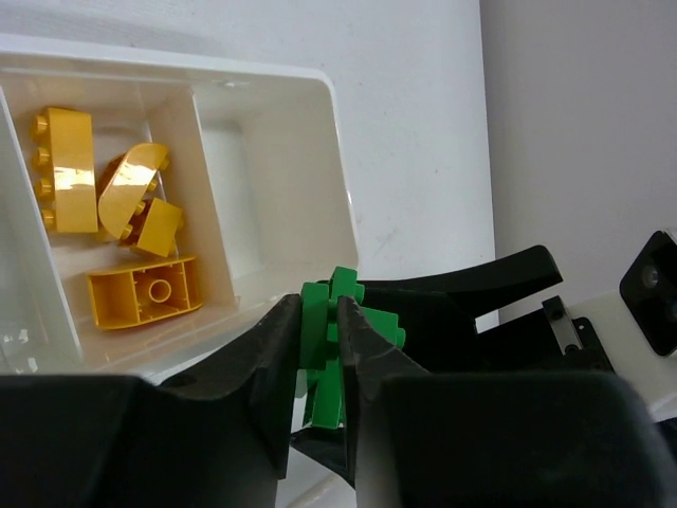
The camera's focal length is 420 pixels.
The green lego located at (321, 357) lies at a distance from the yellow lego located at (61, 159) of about 17.3 cm.
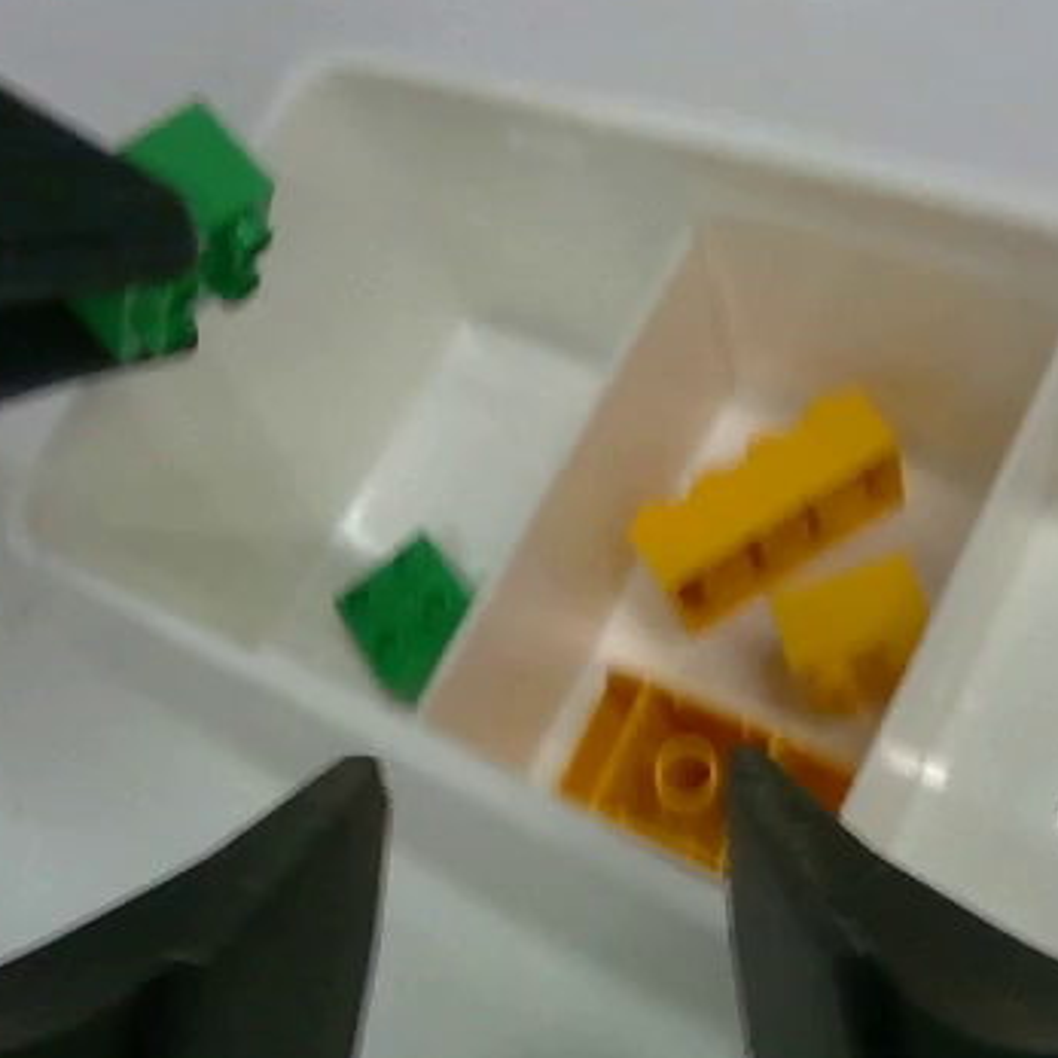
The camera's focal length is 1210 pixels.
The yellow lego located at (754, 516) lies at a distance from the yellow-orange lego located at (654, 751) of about 5.9 cm.
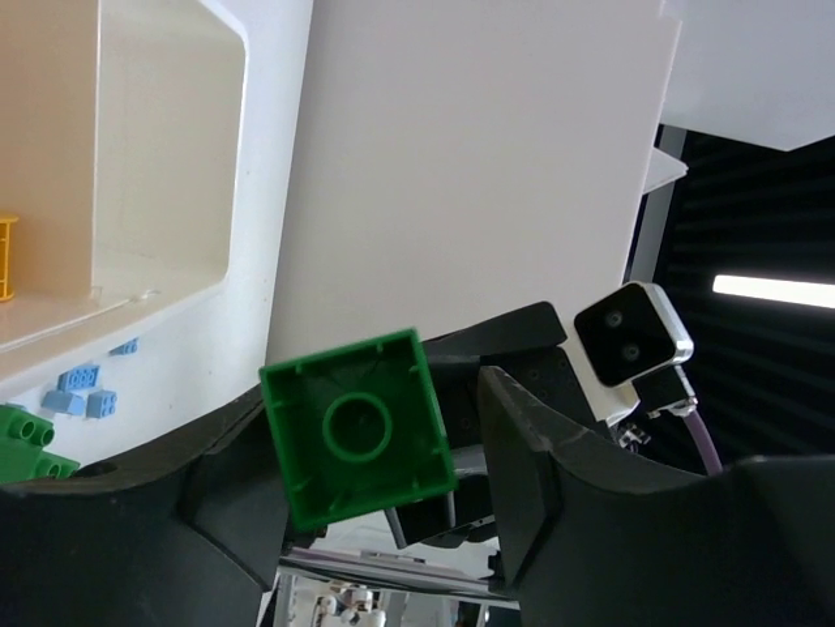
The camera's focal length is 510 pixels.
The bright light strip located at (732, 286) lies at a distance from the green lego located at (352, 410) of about 348.3 cm.
